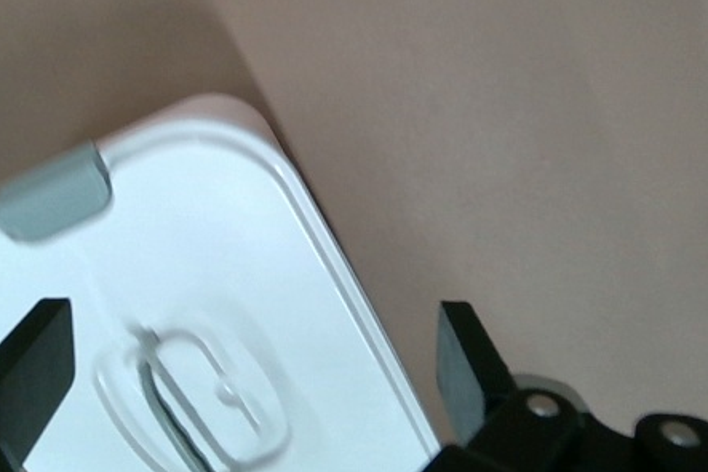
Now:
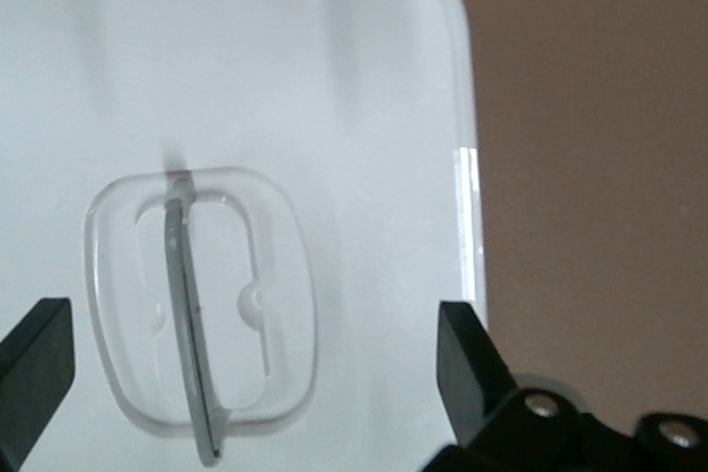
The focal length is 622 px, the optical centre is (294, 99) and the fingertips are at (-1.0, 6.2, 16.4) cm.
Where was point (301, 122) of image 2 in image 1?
[210, 276]
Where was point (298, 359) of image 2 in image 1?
[273, 412]
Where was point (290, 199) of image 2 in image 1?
[224, 323]
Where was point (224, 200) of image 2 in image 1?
[180, 338]
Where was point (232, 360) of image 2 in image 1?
[228, 429]
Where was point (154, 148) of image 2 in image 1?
[116, 322]
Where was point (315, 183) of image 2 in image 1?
[236, 307]
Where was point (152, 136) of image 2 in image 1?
[112, 316]
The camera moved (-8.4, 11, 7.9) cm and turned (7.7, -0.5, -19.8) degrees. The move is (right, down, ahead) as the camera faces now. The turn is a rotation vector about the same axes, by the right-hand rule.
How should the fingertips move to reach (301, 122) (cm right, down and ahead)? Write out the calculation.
Same point in image 1: (210, 276)
Lens distortion: small
Corrected for the turn = (210, 276) rotated by (-7.7, 0.5, 19.8) degrees = (140, 328)
Parallax in y = 328 - 122 = 206 px
Pixels from centre = 328 - 99 = 229 px
Depth = (focal length · move down - pixels from centre · move ahead) / parallax = (622 · 11 - 229 · 7.9) / 206 = (6842 - 1809.1) / 206 = 5032.9 / 206 = 24.4 cm
Right of the camera = (x - centre x) · depth / focal length = (301 - 294) · 24.4 / 622 = 0.3 cm
Down from the camera = (y - centre y) · depth / focal length = (122 - 99) · 24.4 / 622 = 0.9 cm
From the fingertips = (right, down, depth) - fingertips = (0.3, 0.9, 24.4) - (-1.0, 6.2, 16.4) = (1.3, -5.3, 8.0) cm
Between the fingers? no
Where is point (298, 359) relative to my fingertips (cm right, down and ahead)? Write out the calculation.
Same point in image 1: (273, 412)
Lens distortion: small
Corrected for the turn = (273, 412) rotated by (-7.7, 0.5, 19.8) degrees = (149, 495)
Parallax in x = 149 - 298 = -149 px
Pixels from centre = 149 - 294 = -145 px
Depth = (focal length · move right - pixels from centre · move ahead) / parallax = (622 · (-8.4) - (-145) · 7.9) / (-149) = (-5224.8 - (-1145.5)) / (-149) = -4079.3 / (-149) = 27.4 cm
Right of the camera = (x - centre x) · depth / focal length = (298 - 294) · 27.4 / 622 = 0.2 cm
Down from the camera = (y - centre y) · depth / focal length = (359 - 99) · 27.4 / 622 = 11.5 cm
From the fingertips = (right, down, depth) - fingertips = (0.2, 11.5, 27.4) - (-1.0, 6.2, 16.4) = (1.2, 5.3, 11.0) cm
Between the fingers? no
